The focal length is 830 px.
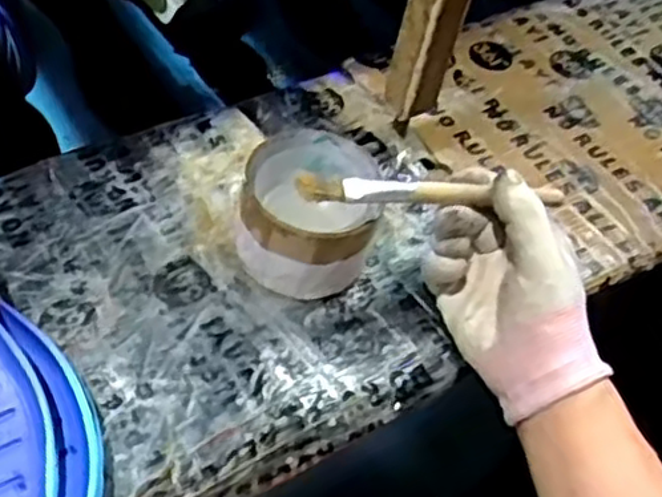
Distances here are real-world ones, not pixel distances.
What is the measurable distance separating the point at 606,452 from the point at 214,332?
0.201 meters

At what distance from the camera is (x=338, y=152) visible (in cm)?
47.2

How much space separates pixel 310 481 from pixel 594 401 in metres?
0.404

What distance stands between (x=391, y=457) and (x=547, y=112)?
13.36 inches

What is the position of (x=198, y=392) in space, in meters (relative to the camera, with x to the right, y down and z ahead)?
(-0.068, 0.074, 0.419)

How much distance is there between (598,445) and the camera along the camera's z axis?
1.345ft

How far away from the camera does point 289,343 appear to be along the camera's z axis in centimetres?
44.4

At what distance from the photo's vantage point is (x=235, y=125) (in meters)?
0.540

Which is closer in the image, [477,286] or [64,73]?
[477,286]

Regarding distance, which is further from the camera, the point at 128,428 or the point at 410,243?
the point at 410,243

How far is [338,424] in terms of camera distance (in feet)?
1.405

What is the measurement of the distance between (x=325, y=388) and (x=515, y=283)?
0.109 metres

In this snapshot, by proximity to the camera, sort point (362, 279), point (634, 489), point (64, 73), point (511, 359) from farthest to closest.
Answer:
point (64, 73), point (362, 279), point (511, 359), point (634, 489)

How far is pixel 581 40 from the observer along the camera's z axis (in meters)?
0.614

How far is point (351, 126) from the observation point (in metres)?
0.543

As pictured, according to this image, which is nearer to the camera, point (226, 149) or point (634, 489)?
point (634, 489)

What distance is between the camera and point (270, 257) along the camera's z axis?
0.445m

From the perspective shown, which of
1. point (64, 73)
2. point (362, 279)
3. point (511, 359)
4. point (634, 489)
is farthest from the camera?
point (64, 73)

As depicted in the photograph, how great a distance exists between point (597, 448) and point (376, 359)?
11.4 cm

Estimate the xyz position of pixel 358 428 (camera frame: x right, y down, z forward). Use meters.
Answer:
(0.014, 0.094, 0.433)

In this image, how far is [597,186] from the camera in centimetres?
54.6

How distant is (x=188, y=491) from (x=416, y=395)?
13.4 centimetres

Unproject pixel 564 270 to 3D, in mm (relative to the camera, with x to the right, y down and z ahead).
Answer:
(113, 11, 426)
